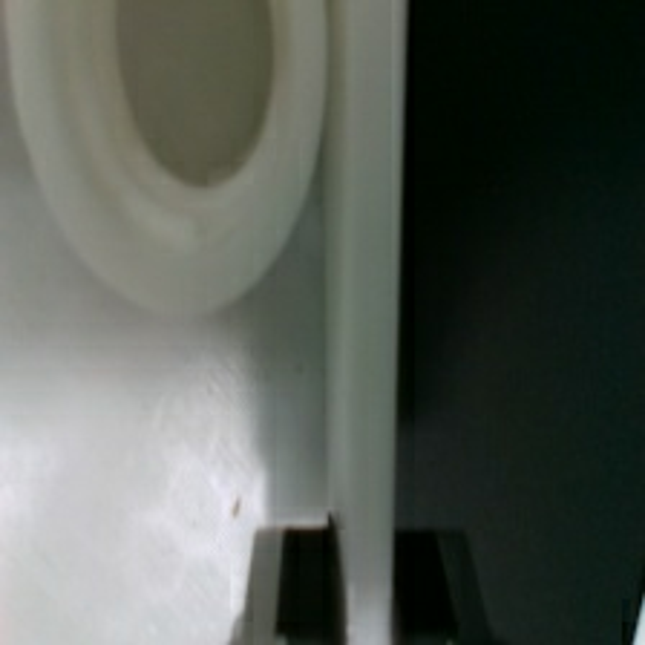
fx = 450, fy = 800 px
Q: distance between the spot at (467, 228) and the spot at (525, 467)? The real-world distance between the spot at (467, 228) and the spot at (525, 467) is approximately 4.4 cm.
Estimate the distance from the camera to the spot at (525, 467). The range from the camera to the spot at (525, 467) is 12.9 cm.
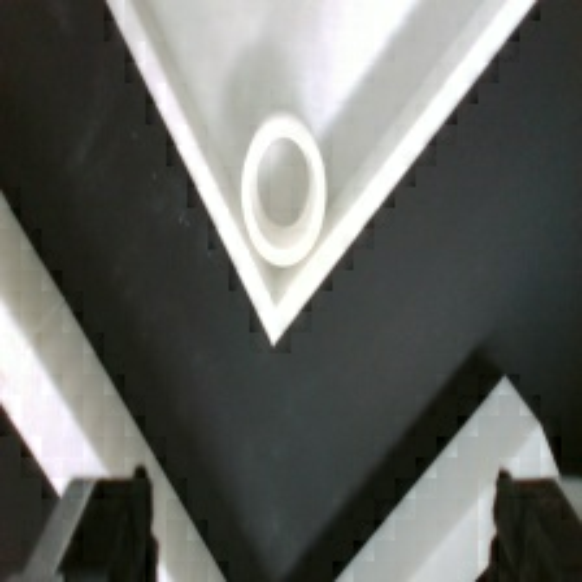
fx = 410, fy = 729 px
Q: distance between the spot at (139, 393) and the round socket at (281, 190)? The real-world distance between the spot at (139, 393) and the round socket at (281, 190) is approximately 8.8 cm.
Estimate the distance from the camera to the round socket at (281, 190). The range from the camera to the round socket at (281, 190) is 17.9 cm.
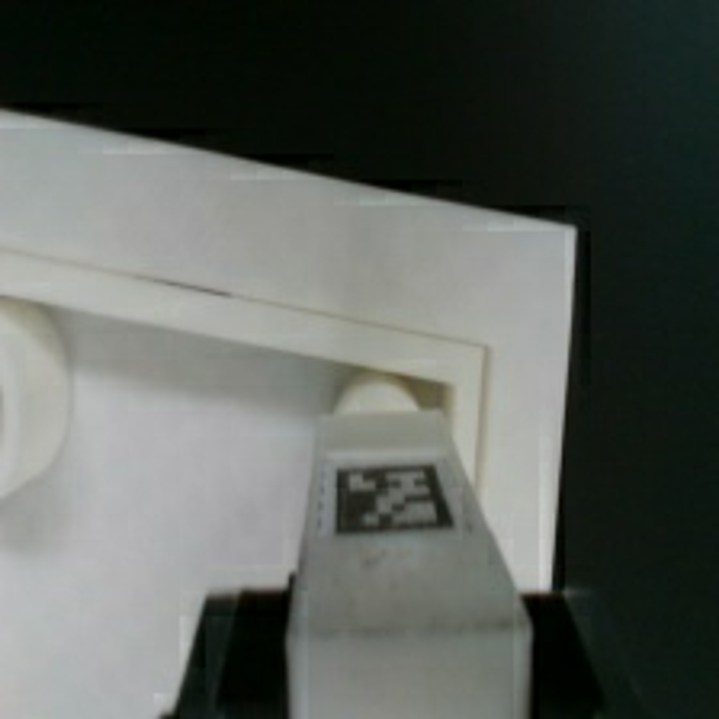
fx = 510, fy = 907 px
Q: distance between the tray at (290, 274) and the spot at (123, 129)? The real-world distance between the tray at (290, 274) and the spot at (123, 129) is approximately 6.6 cm.
Estimate the distance from the camera to the tray at (290, 274). The range from the camera to the tray at (290, 274) is 13.6 cm.
